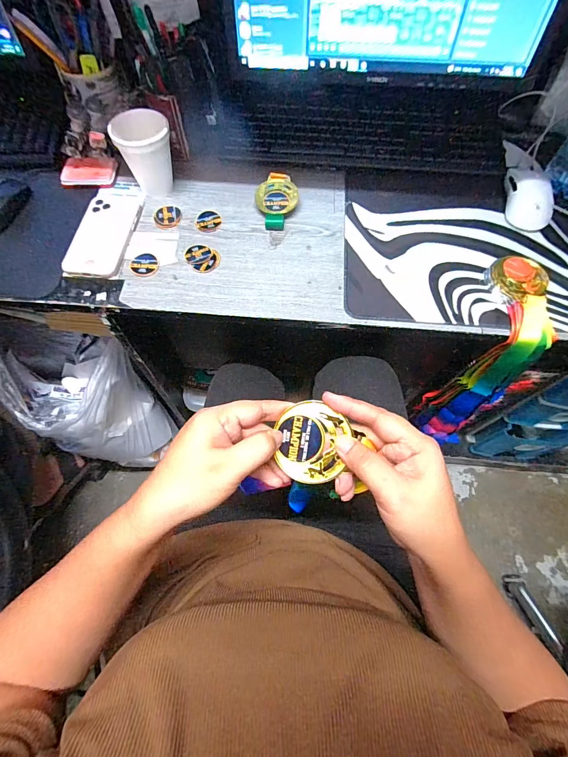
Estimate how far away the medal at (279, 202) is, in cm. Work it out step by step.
Edge pixels: (277, 172), (277, 231)
Physical size parallel to the image plane ≈ 8.9 cm
Apparent size = 231 − 172 = 59 px
Focal length ≈ 360 px
Depth = focal length × physical size ÷ apparent size = 360 × 8.9 ÷ 59 = 54.3 cm
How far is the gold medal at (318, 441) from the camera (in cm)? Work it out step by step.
Edge pixels: (313, 400), (313, 485)
Physical size parallel to the image plane ≈ 6.8 cm
Apparent size = 485 − 400 = 85 px
Depth = focal length × physical size ÷ apparent size = 360 × 6.8 ÷ 85 = 28.8 cm
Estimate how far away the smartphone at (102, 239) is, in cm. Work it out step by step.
Edge pixels: (120, 193), (87, 277)
Physical size parallel to the image plane ≈ 12.8 cm
Apparent size = √((120 − 87)² + (277 − 193)²) = 90 px
Depth = focal length × physical size ÷ apparent size = 360 × 12.8 ÷ 90 = 51.2 cm
